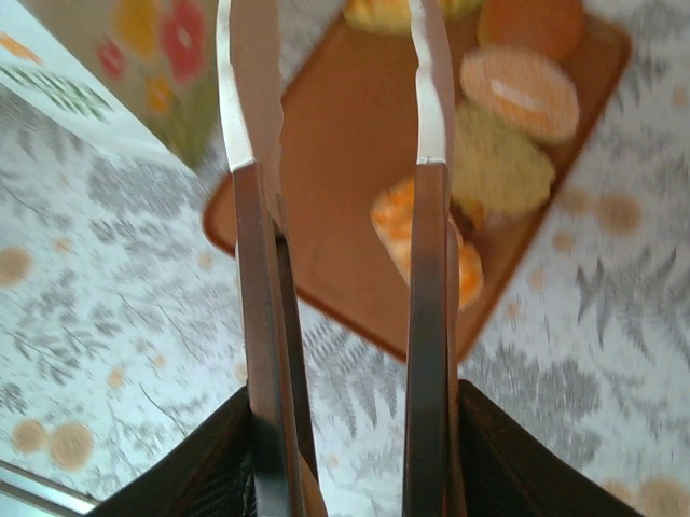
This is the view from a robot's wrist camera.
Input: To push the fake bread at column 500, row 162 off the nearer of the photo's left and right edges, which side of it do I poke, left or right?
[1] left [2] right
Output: [1]
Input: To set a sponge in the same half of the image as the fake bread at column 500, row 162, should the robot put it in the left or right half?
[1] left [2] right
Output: [2]
